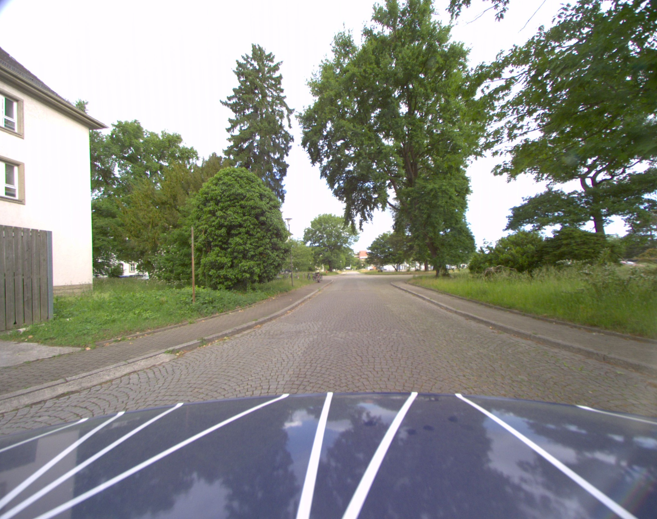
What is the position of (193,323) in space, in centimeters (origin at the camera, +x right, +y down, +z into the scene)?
(-406, 193, 749)

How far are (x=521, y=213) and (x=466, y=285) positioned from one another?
49.8 ft

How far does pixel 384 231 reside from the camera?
227 feet

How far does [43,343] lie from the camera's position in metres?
5.44

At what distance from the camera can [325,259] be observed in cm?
7666

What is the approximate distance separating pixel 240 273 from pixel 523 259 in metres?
17.3

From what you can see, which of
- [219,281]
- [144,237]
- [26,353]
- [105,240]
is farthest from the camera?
[105,240]

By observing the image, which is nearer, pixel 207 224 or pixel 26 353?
pixel 26 353

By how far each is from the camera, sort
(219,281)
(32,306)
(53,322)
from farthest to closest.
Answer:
(219,281)
(53,322)
(32,306)

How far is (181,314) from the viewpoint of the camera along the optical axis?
24.8 feet

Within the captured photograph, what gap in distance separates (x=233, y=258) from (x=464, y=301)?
10.9 metres

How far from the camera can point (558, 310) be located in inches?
274

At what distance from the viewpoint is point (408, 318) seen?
8.09 meters

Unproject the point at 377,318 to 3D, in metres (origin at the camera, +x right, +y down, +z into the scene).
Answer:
(1.57, 1.90, 7.90)

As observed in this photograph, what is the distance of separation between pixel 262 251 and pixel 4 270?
8036 mm

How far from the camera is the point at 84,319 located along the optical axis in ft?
22.3

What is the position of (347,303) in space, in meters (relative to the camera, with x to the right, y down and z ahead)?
(0.91, 2.08, 11.74)

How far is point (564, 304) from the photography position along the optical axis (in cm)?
719

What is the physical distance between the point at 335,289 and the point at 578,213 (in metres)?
17.7

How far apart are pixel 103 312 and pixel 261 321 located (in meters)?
4.48

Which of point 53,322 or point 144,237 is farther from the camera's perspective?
point 144,237

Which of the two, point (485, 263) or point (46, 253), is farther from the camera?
point (485, 263)

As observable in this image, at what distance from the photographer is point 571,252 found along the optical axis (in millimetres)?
13732
